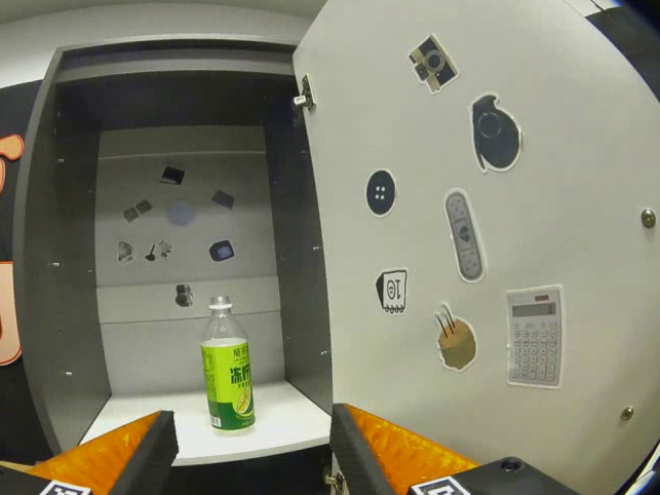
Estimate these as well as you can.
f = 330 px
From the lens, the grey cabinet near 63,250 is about 0.334m away.
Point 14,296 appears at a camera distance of 0.210m.
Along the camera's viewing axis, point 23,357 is 0.204m out.
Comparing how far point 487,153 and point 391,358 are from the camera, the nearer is point 487,153.
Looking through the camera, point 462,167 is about 0.187m away.
